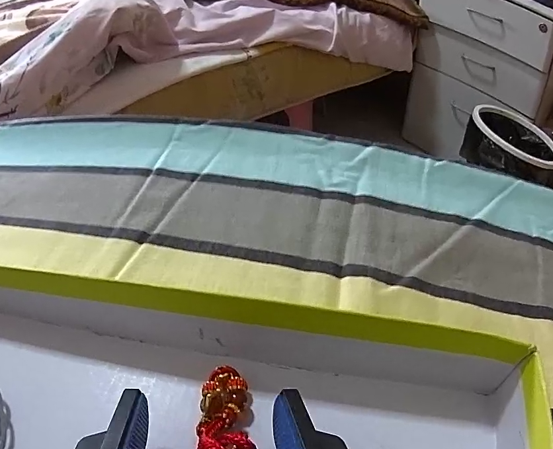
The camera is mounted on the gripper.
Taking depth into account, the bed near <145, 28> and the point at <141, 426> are 711 mm apart.
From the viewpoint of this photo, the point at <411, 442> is 122 mm away.
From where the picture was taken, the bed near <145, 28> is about 646 mm away.
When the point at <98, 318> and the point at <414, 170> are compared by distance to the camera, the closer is the point at <98, 318>.
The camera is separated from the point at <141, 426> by 98 mm.
